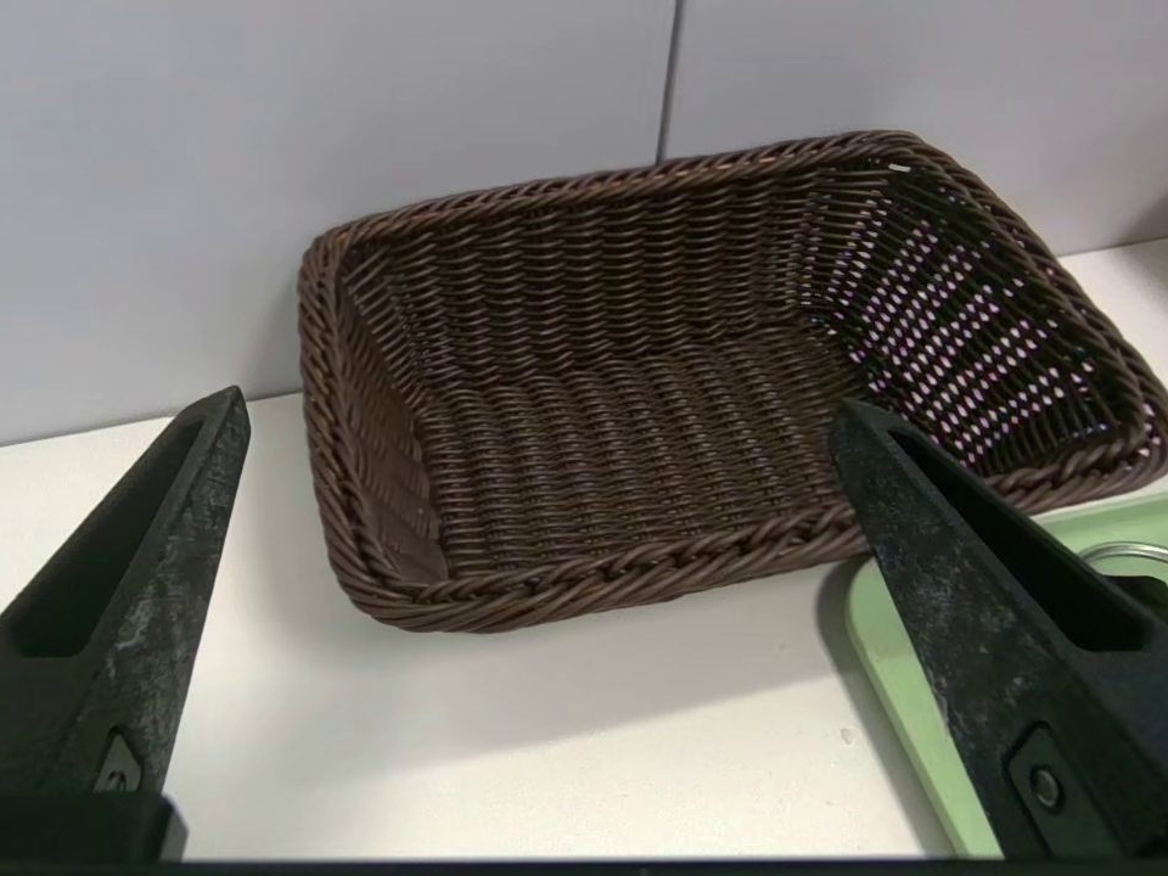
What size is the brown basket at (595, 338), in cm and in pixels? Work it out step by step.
Actual size ~ 29.7 cm
Edges: (310, 444), (1087, 299)
Apparent size = sqrt((1087 - 310)**2 + (444 - 299)**2) = 790 px
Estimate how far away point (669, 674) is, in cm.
32.4
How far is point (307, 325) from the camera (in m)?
0.31
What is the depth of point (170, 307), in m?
0.38
